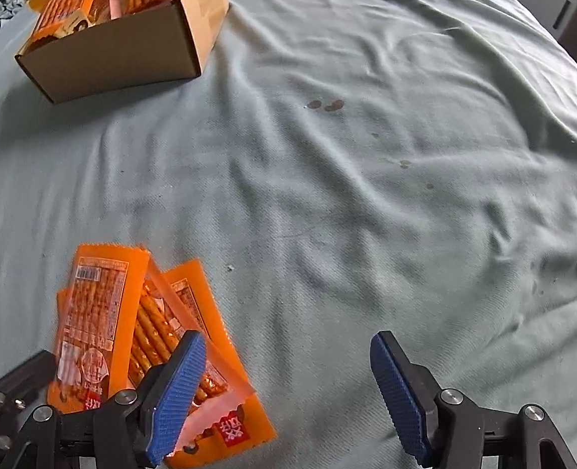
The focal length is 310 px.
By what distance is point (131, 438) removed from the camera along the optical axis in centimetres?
5.8

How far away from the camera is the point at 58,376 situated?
133mm

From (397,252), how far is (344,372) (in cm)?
7.2

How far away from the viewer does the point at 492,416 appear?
0.063 metres

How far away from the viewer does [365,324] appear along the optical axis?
0.506ft

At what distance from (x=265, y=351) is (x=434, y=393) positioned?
9.6 centimetres

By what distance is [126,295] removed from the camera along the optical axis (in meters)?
0.149

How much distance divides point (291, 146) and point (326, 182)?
0.033 metres

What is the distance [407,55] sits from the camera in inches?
8.75

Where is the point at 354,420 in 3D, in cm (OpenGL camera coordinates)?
(3.4, -9.3, -13.4)

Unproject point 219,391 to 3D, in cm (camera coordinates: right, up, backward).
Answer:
(-3.5, -7.8, -13.8)

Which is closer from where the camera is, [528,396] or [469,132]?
[528,396]

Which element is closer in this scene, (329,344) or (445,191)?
(329,344)

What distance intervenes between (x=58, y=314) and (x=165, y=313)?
0.083 meters

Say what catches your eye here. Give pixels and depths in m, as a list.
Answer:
- box [113,56]: 0.186 m

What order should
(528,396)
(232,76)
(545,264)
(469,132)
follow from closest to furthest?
(528,396) < (545,264) < (469,132) < (232,76)

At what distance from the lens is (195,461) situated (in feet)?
0.413

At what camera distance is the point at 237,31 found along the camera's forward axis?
0.243 meters
